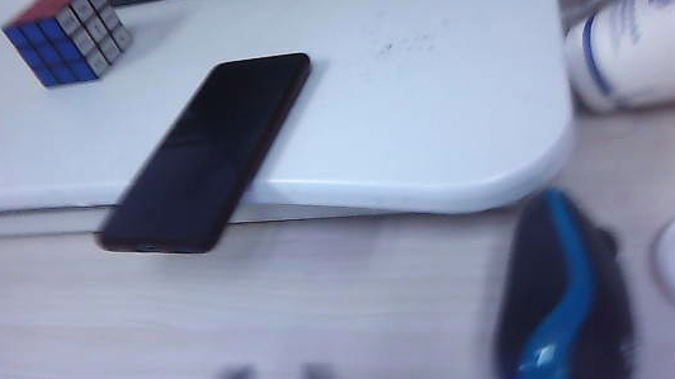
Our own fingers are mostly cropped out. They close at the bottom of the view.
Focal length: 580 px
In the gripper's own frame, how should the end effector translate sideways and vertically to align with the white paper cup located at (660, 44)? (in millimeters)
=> 160 right and 21 down
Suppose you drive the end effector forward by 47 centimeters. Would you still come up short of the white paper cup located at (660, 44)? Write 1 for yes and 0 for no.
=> 0
